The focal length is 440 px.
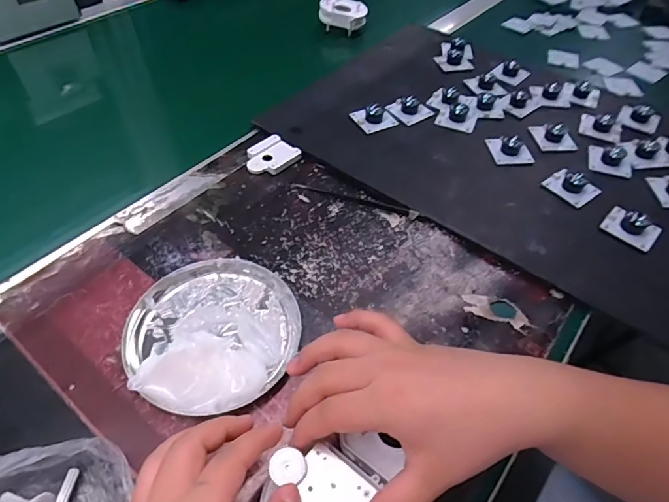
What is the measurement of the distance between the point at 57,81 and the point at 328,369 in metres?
0.721

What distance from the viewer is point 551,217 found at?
1.395ft

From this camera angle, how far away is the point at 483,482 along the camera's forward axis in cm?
27.7

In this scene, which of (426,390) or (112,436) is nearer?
(426,390)

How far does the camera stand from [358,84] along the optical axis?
58.8 centimetres

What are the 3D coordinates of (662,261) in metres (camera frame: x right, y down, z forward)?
(0.291, 0.010, 0.395)

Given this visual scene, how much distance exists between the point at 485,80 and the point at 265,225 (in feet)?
1.200

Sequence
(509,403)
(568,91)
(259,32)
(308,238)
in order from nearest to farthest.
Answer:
(509,403) < (308,238) < (568,91) < (259,32)

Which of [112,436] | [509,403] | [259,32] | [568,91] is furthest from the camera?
[259,32]

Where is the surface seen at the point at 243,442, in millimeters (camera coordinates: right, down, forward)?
(-48, 101, 234)

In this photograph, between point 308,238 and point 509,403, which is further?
point 308,238

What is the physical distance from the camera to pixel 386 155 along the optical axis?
0.482 metres

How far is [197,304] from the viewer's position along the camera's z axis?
14.22 inches

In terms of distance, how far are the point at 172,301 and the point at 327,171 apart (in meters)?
0.207

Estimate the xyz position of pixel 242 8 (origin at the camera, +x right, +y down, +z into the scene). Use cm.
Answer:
(-15.2, -39.9, 72.9)

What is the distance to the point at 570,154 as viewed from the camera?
0.514 meters

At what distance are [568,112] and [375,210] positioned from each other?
0.312 m

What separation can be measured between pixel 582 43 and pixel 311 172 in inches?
22.32

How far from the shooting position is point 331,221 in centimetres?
42.8

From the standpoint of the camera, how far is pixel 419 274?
0.391 metres

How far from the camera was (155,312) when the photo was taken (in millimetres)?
353

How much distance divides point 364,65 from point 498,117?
0.706ft

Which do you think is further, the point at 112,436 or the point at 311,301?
the point at 311,301
